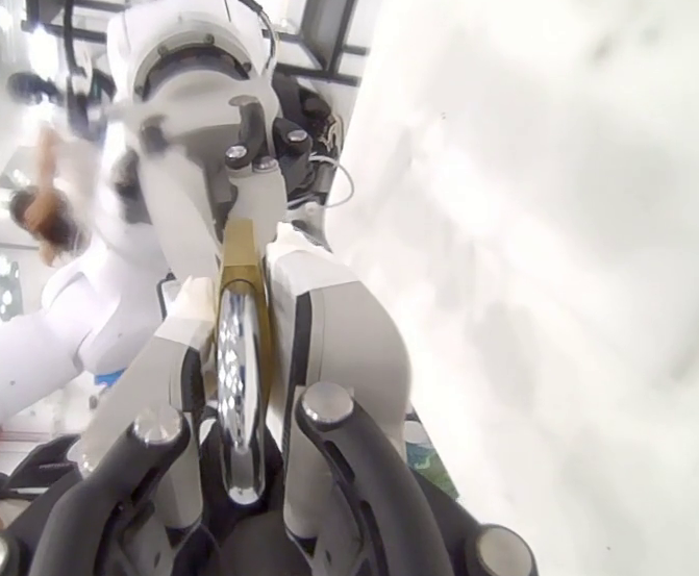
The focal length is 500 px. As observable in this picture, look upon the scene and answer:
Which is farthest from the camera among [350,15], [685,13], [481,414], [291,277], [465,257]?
[350,15]

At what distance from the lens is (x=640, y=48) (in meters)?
0.23

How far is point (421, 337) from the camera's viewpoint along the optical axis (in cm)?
38.7

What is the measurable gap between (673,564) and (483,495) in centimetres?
11.5

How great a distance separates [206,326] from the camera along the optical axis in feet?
0.34

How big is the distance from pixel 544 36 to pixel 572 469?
0.735 ft

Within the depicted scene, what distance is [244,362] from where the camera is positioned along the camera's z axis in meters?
0.10

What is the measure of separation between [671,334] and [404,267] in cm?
22.4

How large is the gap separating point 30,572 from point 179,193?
0.12m

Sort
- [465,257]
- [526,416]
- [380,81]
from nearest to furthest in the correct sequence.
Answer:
[526,416]
[465,257]
[380,81]

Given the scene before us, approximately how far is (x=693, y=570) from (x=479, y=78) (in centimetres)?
28.2

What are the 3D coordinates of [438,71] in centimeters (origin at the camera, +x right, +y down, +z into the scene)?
(6.5, -16.2, 38.9)

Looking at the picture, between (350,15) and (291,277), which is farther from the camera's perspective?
(350,15)

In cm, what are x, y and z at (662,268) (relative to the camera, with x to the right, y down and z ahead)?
(12.4, -0.8, 22.0)

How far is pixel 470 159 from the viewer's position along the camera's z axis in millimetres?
344

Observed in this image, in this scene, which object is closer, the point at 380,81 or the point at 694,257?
the point at 694,257

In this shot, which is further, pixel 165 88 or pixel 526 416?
pixel 526 416

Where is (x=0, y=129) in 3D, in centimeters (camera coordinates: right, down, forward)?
(-368.0, -171.0, 472.3)

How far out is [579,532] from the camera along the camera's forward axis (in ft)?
0.80

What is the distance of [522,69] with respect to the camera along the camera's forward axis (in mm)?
302

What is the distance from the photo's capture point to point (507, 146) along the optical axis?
0.31 meters

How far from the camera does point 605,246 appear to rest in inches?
9.64

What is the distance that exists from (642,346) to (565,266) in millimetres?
55
